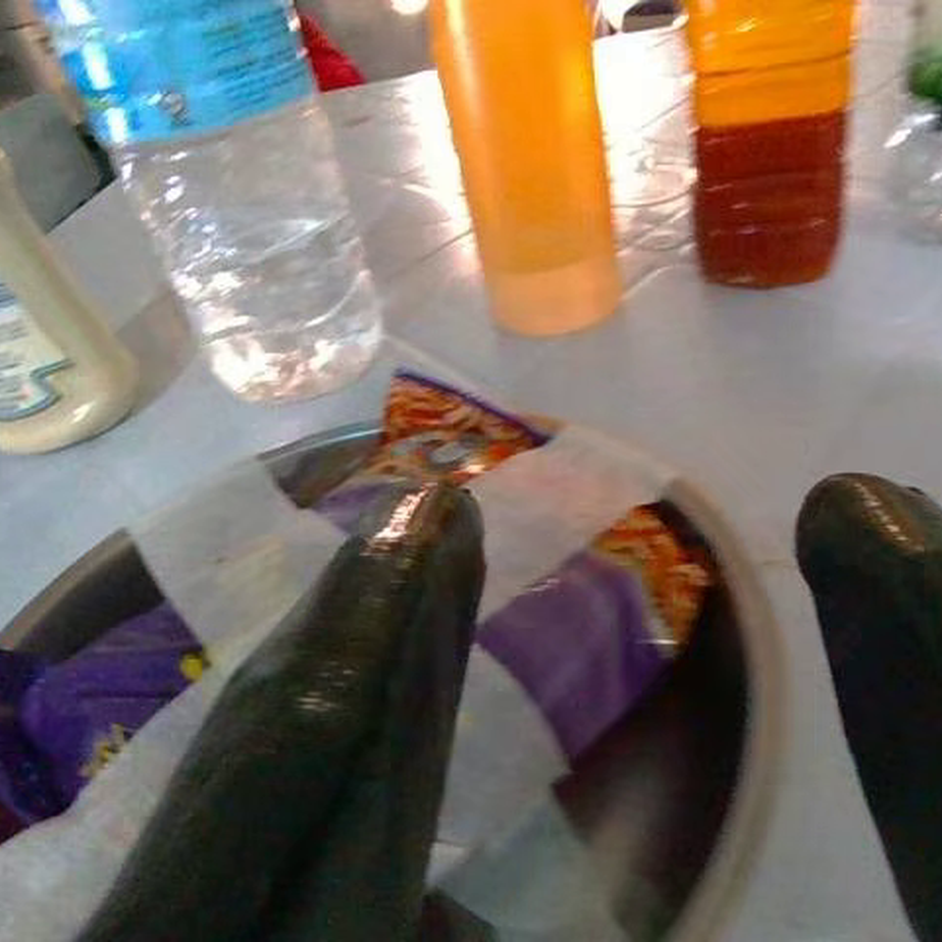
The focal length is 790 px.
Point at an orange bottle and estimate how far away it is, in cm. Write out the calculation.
Position in the image: (768, 57)
Opposite edges: (695, 144), (842, 144)
Span in pixels = 842 − 695 = 147 px
Physical span ≈ 4.9 cm
Distance from the camera = focal length × physical span / span in pixels = 790 × 4.9 / 147 = 26.3 cm
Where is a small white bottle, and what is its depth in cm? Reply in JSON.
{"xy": [44, 377], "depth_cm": 25.6}
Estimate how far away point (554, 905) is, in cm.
12.7
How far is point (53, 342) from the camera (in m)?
0.255
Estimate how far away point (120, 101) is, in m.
0.206
